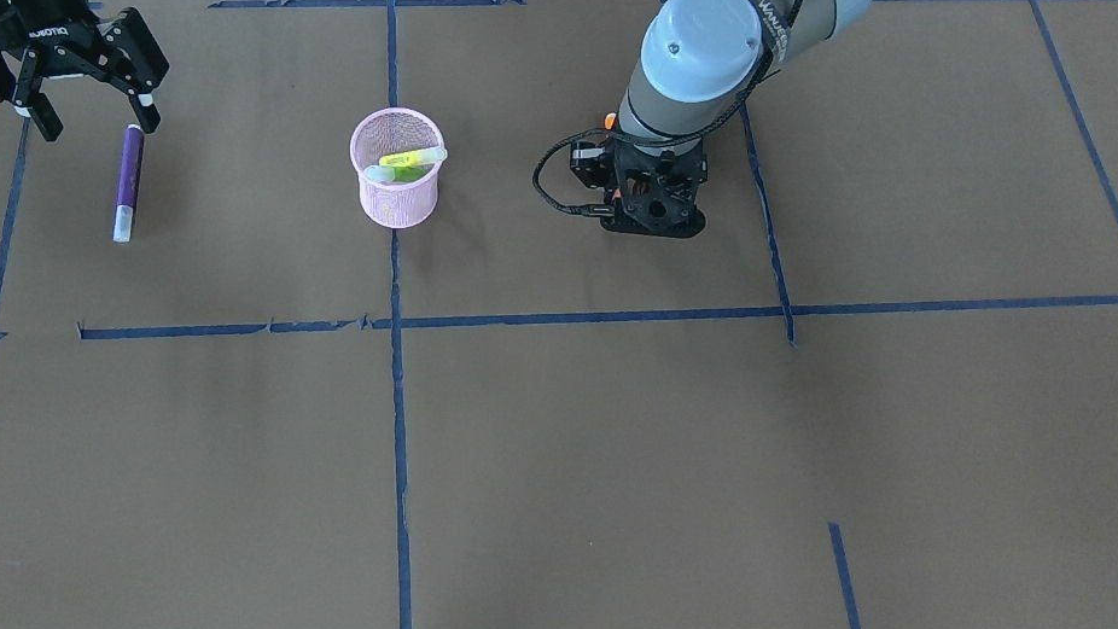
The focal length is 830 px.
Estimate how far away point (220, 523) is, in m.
0.751
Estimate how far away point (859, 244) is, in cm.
88.9
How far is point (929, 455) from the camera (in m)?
0.807
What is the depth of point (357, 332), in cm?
82.9
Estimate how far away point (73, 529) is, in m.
0.746
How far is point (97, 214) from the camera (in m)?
0.871
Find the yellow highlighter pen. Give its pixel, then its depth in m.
(403, 158), 0.842 m
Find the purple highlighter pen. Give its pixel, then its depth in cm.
(130, 167), 88.1 cm
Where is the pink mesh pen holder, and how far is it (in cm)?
(382, 133), 85.7 cm
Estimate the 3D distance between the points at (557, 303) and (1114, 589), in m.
0.566
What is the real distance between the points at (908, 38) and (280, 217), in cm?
77.8
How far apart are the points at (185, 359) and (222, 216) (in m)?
0.155
